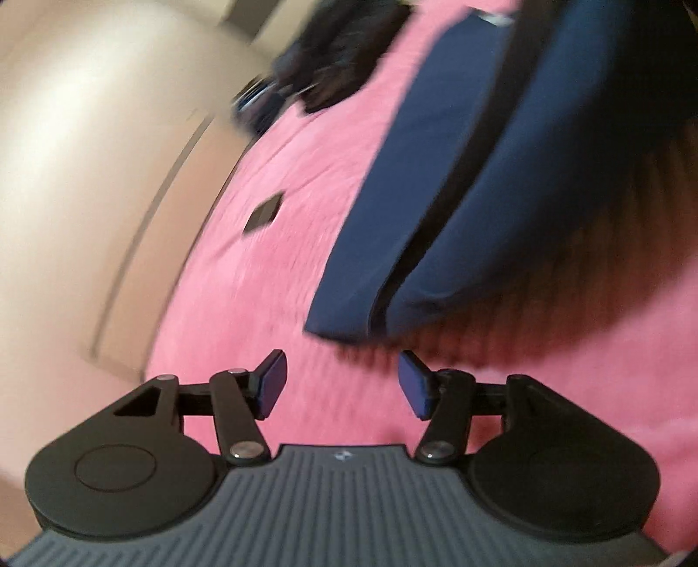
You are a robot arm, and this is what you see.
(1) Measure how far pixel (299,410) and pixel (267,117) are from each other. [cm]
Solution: 206 centimetres
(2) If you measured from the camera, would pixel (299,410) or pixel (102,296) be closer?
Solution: pixel (299,410)
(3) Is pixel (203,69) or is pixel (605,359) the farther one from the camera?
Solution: pixel (203,69)
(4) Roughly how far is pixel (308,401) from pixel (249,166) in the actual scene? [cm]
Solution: 128 centimetres
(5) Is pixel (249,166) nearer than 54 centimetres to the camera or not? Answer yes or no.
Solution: no
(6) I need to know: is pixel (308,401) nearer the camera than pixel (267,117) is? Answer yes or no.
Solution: yes
